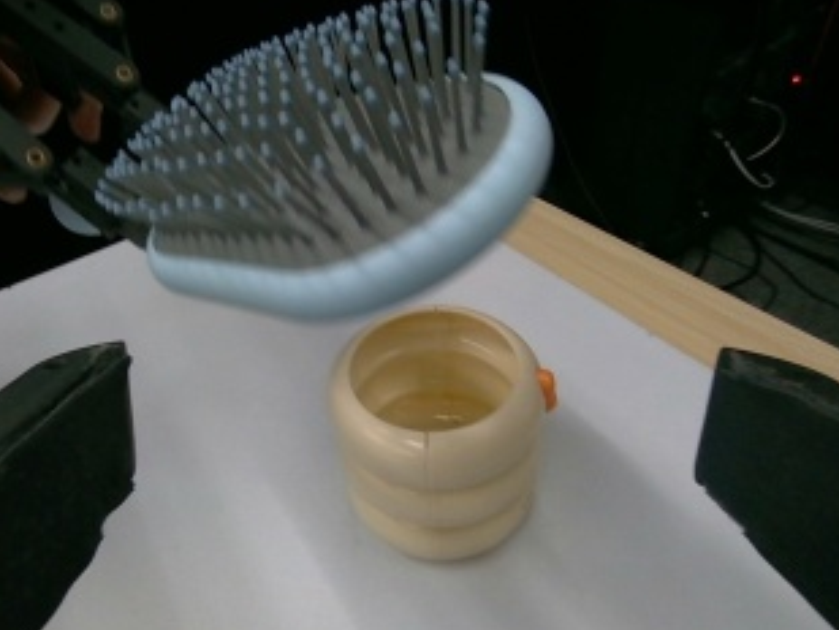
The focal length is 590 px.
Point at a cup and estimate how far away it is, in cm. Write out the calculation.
Position in the image: (441, 400)
Edge pixels: (405, 551), (462, 308)
Apparent size = √((462 − 405)² + (551 − 308)²) = 250 px
True size ≈ 12.5 cm
Depth = focal length × true size ÷ apparent size = 590 × 12.5 ÷ 250 = 29.5 cm
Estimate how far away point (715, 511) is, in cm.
30.5
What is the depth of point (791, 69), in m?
1.43
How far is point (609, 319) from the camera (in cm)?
41.8
